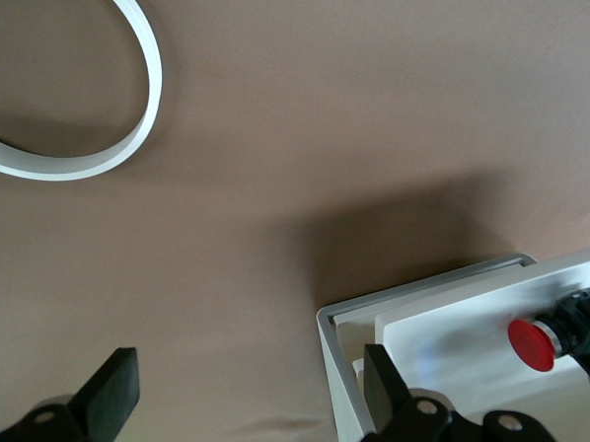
**What's the approach distance from the fingertips to the red cap at 532,343? Use cm.**
Looks like 14.4 cm.

**Work out how far left or right the red cap at 532,343 is from the claw. Use cm.**
22.1 cm right, roughly.

